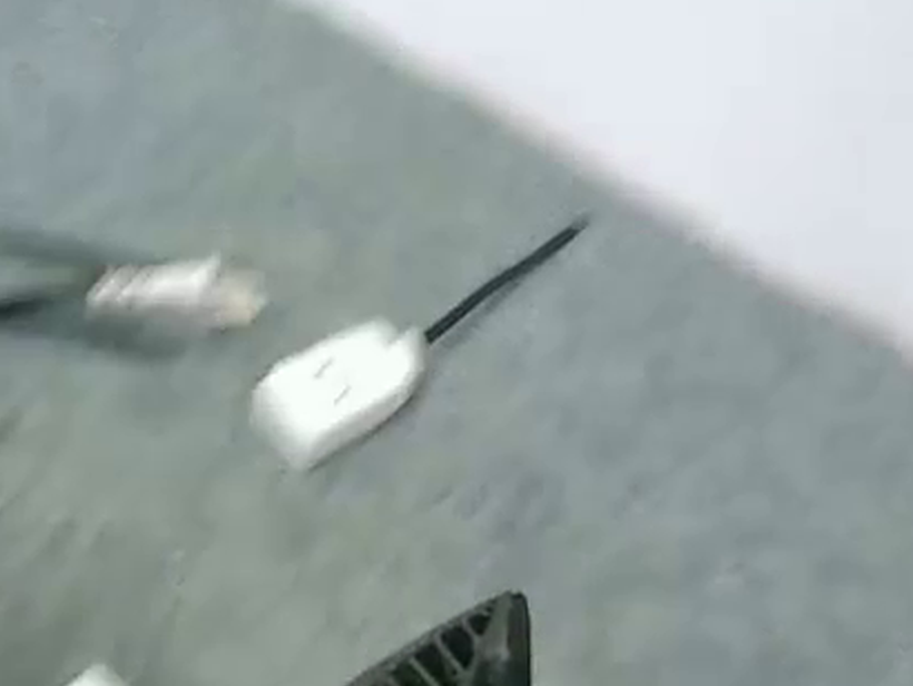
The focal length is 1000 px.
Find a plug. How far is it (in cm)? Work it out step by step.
Pixel: (330, 393)
Opposite edges: (318, 344), (368, 431)
Apparent size = sqrt((368 - 318)^2 + (431 - 344)^2) = 100 px
True size ≈ 3.5 cm
Distance from the camera = focal length * true size / apparent size = 1000 * 3.5 / 100 = 35.0 cm
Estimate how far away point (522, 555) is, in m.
0.36
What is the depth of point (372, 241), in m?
0.41
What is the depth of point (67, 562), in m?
0.30
